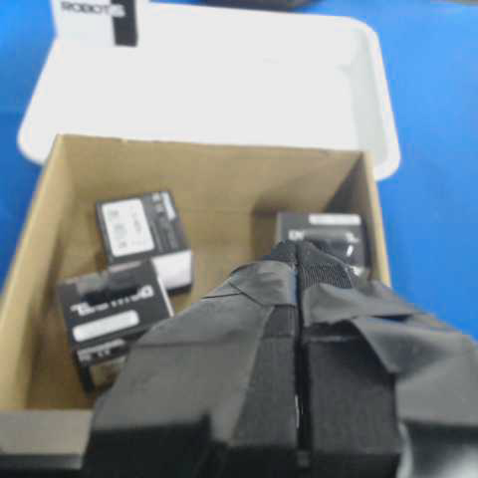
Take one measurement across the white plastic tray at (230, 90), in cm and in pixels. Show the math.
Physical size ~ 26.9 cm
Edge pixels: (37, 81), (389, 97)
Size in pixels = sqrt((389 - 37)**2 + (97 - 81)**2) = 352 px
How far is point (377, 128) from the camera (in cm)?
50.0
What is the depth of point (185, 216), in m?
0.445
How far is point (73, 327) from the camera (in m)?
0.331
